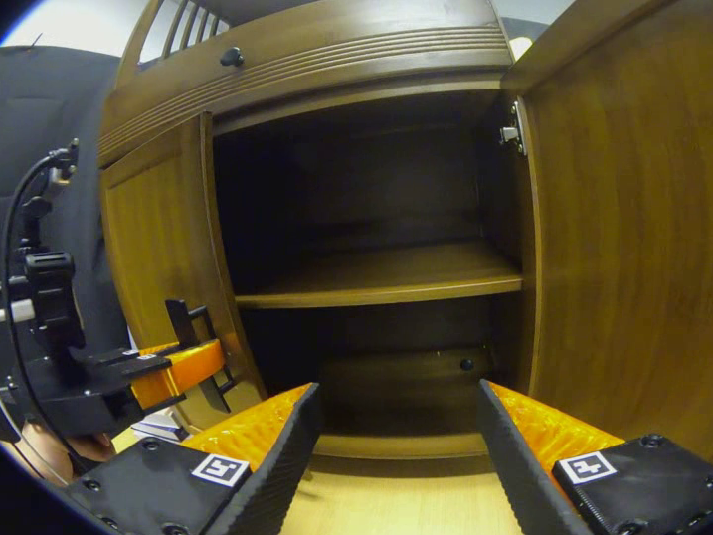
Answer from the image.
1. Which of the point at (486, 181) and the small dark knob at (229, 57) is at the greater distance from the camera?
the point at (486, 181)
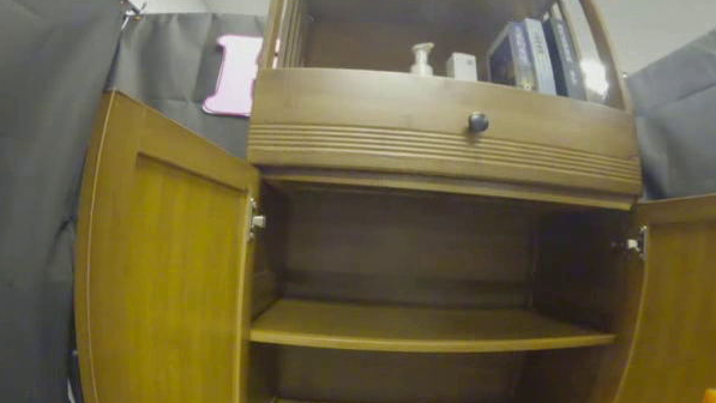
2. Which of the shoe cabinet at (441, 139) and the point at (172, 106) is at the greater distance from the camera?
the point at (172, 106)
